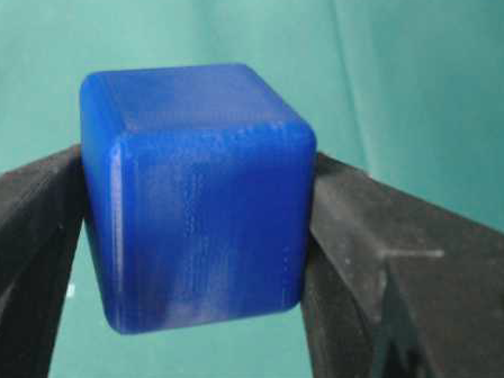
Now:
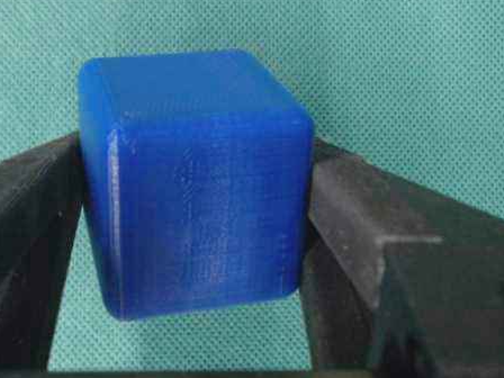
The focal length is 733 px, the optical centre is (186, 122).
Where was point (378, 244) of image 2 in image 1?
on the gripper
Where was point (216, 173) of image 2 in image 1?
moved
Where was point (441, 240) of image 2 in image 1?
on the gripper
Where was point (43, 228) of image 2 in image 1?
on the gripper
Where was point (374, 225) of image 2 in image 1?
on the gripper
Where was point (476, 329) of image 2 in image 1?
on the gripper
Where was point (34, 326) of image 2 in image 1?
on the gripper
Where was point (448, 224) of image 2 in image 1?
on the gripper
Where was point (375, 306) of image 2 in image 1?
on the gripper
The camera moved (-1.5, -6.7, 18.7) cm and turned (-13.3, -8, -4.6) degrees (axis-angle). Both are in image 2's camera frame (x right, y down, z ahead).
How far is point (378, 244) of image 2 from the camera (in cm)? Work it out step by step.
Same point in image 1: it moves with the camera, so can't triangulate
Estimated depth ≈ 8.9 cm
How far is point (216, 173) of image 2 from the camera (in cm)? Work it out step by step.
Same point in image 1: it moved, so can't triangulate
Estimated depth ≈ 12.8 cm
